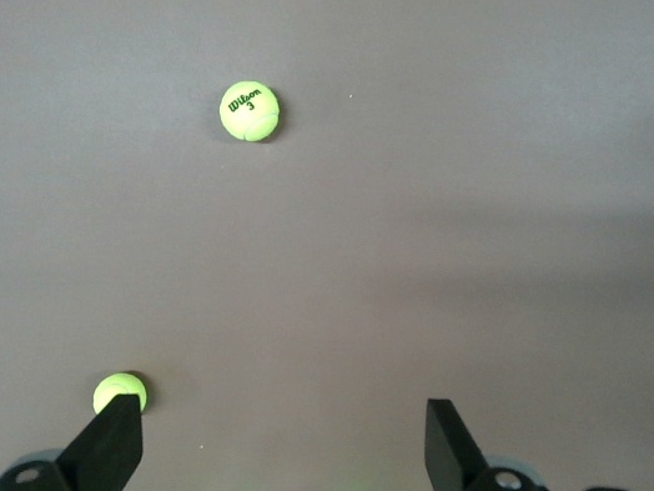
The actual distance between the point at column 514, row 173 and the point at column 499, row 136 is close to 50 mm.
The distance from the camera to the point at column 69, row 479 comes out to 113 mm.
The depth of the point at column 258, row 484 is 709 mm.
Measured from the camera, the point at column 514, row 173 is 615 mm away.
The depth of the point at column 468, row 49 is 585 mm.
The point at column 468, row 49 and the point at column 503, row 439 are 529 mm apart.
